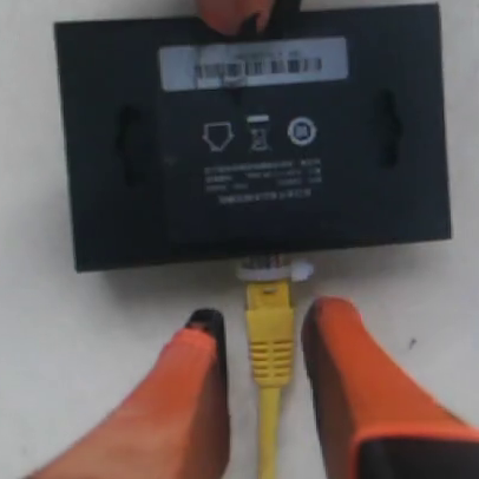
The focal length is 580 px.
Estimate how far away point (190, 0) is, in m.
0.154
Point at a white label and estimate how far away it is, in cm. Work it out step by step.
Location: (274, 63)
Endpoints: (160, 69), (347, 59)
Apparent span = sqrt((347 - 160)^2 + (69 - 59)^2) = 187 px
Real span: about 4.2 cm
Distance from the camera = focal length * real span / apparent span = 580 * 4.2 / 187 = 13.0 cm
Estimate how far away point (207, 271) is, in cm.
15.7
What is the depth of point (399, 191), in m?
0.135
